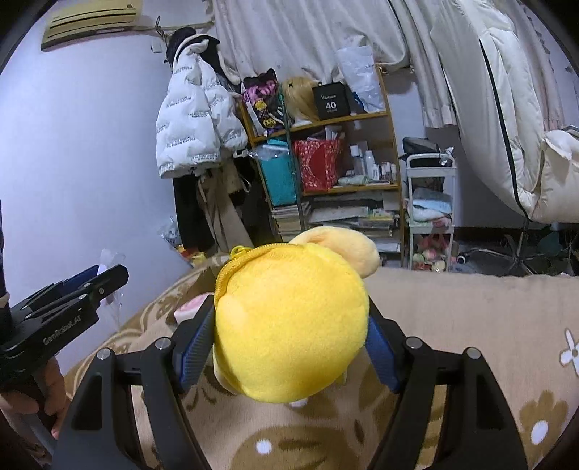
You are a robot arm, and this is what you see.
camera range to the spot at column 350, row 192	103cm
range to the spot at column 417, row 303	33cm
est. distance the spot at column 417, row 303 to the spot at column 350, row 354	32cm
lens-to-spot at column 298, row 81 distance	87cm
